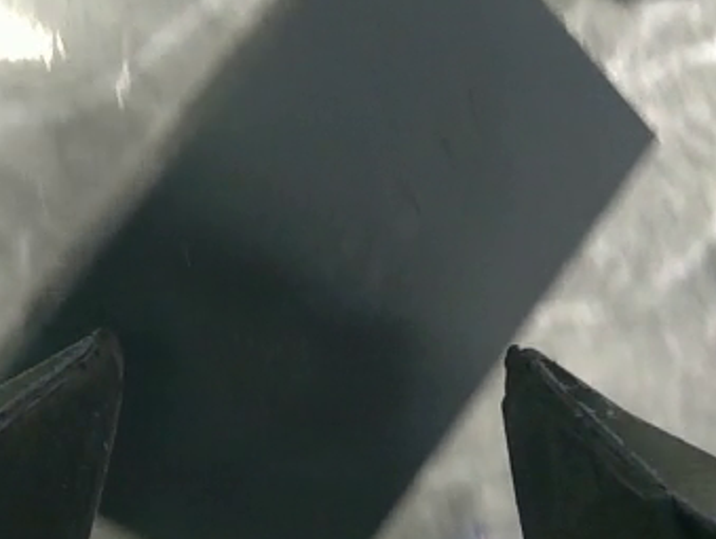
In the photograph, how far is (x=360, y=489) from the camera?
20.3cm

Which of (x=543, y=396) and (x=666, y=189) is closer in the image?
(x=543, y=396)

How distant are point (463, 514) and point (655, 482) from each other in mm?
170

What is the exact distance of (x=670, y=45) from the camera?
0.249 metres

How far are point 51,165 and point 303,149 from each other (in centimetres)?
5.7

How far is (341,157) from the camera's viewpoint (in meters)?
0.186

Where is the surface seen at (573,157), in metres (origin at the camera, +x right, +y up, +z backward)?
(0.055, 0.029, -0.212)

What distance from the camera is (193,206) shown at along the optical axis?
0.174 meters

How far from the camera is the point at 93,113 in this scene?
0.186 meters

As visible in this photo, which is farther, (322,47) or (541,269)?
(541,269)

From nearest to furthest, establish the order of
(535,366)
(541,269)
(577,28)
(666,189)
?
(535,366) → (541,269) → (577,28) → (666,189)

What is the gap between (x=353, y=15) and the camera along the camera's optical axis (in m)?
0.180

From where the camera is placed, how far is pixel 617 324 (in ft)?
0.853

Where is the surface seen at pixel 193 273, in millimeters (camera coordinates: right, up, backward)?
(-35, -1, -176)

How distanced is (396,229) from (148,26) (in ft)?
0.241

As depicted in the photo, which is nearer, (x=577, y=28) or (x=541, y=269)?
(x=541, y=269)

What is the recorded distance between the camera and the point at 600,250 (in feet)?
0.827

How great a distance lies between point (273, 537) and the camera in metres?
0.196

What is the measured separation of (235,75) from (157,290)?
0.159 ft

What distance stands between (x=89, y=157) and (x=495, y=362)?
0.365 feet

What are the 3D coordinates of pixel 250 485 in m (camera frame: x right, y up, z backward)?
(-0.025, -0.050, -0.191)

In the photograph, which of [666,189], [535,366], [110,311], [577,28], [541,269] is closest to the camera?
[535,366]

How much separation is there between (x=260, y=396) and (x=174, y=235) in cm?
4.2
